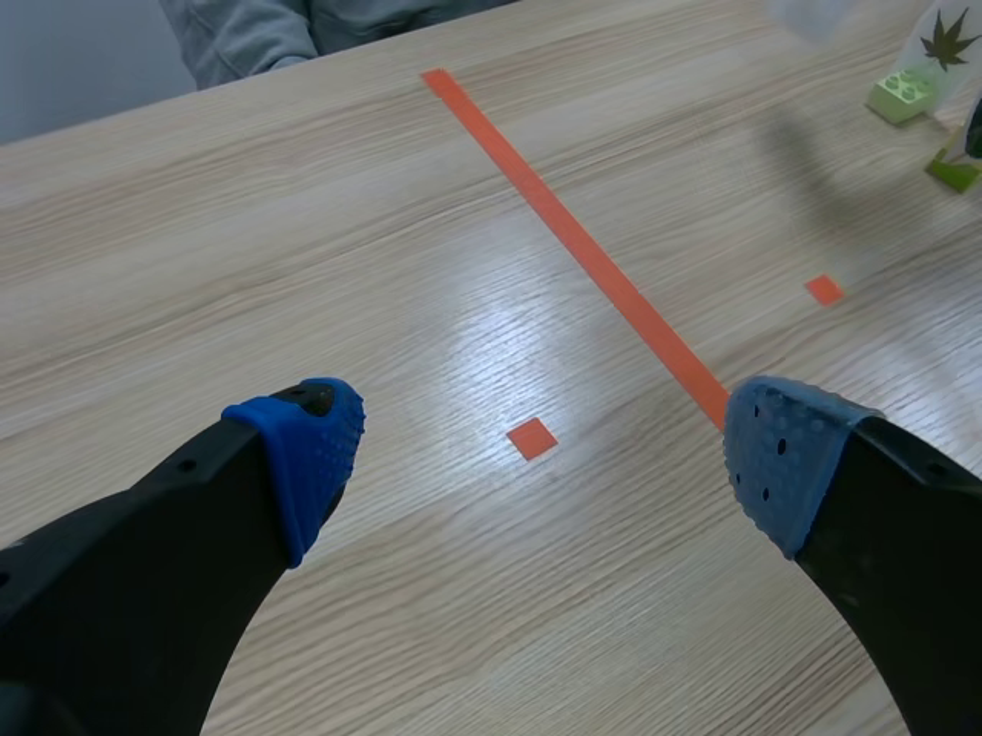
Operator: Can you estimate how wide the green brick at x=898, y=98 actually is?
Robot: 4.5 cm
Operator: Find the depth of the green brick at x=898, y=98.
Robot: 45.2 cm
